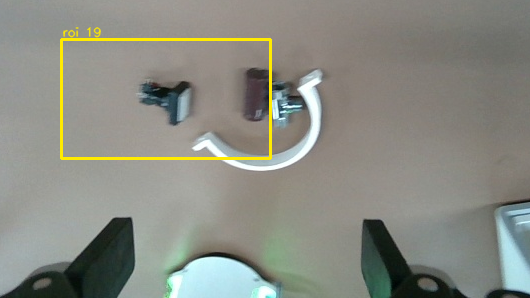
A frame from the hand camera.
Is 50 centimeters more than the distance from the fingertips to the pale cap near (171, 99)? yes
